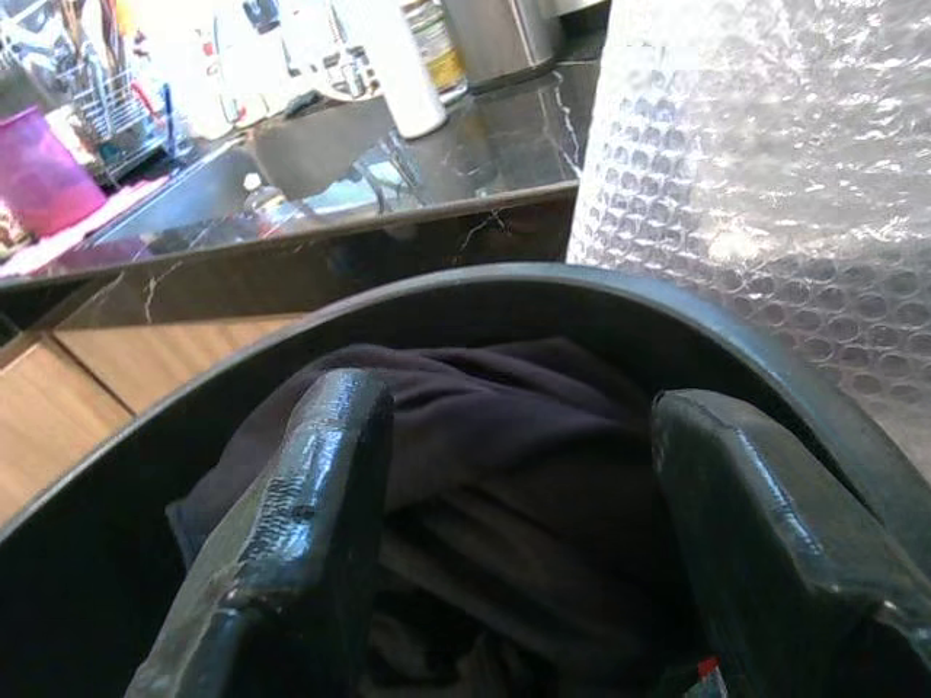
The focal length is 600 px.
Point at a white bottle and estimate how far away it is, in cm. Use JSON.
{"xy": [380, 25], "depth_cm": 60.7}
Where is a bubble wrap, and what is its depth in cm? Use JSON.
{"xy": [758, 159], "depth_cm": 17.6}
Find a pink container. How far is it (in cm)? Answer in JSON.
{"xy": [50, 192], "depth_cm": 106.4}
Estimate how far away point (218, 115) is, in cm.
118.3
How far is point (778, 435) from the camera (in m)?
0.078
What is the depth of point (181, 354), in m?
0.890
